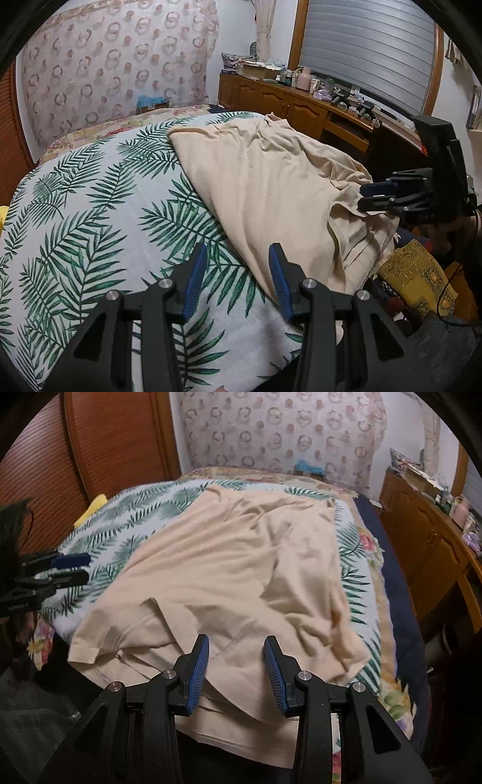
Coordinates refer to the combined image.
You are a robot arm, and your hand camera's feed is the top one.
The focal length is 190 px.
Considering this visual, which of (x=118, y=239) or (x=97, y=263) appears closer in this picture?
(x=97, y=263)

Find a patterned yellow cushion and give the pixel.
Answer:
(416, 280)

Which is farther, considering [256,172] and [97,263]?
[256,172]

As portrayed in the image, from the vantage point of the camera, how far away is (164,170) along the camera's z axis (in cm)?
25.7

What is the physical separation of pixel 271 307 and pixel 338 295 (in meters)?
0.086

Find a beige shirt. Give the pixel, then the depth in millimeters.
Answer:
(271,187), 231 millimeters

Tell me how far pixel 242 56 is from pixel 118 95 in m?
1.608

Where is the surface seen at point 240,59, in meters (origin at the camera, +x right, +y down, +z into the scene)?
(0.018, -1.498, 1.552)

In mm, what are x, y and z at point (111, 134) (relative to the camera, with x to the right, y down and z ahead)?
(-841, -427, 943)

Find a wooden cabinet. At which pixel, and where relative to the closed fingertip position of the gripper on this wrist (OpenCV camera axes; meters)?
(286, 102), offset (0.410, -0.873, 1.274)

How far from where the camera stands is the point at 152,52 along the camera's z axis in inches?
52.79

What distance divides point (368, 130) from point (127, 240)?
1344 millimetres

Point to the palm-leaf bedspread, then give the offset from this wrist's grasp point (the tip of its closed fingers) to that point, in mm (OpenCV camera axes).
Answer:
(90,211), offset (-189, -20, 49)

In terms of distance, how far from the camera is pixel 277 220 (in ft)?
0.601

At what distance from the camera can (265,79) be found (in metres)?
1.535

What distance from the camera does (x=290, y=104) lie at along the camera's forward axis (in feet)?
4.536

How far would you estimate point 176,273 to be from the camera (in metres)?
0.084

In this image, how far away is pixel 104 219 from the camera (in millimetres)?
176

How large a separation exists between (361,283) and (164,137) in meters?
0.406

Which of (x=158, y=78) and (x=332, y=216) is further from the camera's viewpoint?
(x=158, y=78)

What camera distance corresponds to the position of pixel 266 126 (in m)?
0.367
